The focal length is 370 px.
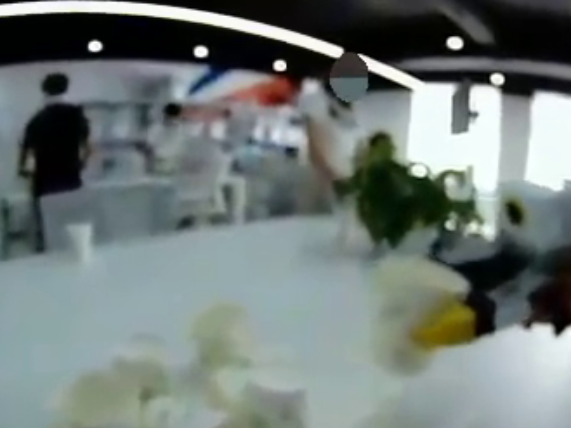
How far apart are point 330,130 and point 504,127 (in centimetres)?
433.6

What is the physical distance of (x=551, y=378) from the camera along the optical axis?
41.4cm

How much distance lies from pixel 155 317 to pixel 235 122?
4923 mm

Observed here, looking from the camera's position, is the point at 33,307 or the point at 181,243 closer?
the point at 33,307

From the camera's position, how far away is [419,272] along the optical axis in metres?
0.28

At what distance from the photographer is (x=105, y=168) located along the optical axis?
14.790 feet

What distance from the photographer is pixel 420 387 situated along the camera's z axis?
402 millimetres

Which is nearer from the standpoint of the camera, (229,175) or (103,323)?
(103,323)

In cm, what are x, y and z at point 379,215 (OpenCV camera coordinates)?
(23.5, -0.2, 91.5)

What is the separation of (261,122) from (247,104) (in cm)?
36.1

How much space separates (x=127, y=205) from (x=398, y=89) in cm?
594.7

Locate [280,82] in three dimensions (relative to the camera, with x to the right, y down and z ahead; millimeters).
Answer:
(-50, -2276, 6065)

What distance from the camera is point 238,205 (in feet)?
10.15

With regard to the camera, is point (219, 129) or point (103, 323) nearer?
point (103, 323)

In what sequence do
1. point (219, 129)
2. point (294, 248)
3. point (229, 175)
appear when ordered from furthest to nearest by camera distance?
point (219, 129) → point (229, 175) → point (294, 248)

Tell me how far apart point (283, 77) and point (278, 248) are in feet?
18.49

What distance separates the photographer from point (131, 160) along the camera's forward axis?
4.72 m

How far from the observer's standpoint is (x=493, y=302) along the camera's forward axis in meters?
0.25

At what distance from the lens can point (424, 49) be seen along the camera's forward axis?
4.56 meters

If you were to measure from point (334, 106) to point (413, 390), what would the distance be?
151.7 cm

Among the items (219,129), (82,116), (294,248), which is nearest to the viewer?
(294,248)

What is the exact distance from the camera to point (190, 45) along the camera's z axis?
500.8 centimetres

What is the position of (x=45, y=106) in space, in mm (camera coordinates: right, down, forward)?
(-1484, -788, 1956)
